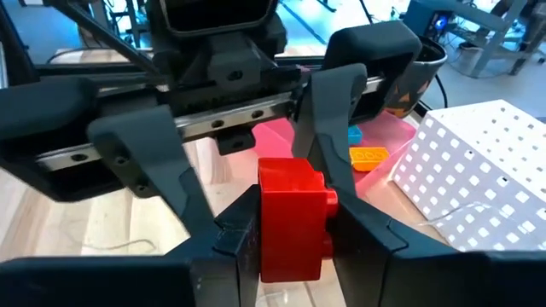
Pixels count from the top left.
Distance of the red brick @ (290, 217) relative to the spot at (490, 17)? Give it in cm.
333.0
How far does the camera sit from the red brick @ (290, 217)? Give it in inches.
3.3
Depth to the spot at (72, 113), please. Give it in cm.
9.7
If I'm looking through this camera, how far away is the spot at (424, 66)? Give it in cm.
42.7
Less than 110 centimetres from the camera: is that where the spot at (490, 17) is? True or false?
False
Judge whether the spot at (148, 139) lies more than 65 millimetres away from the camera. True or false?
True
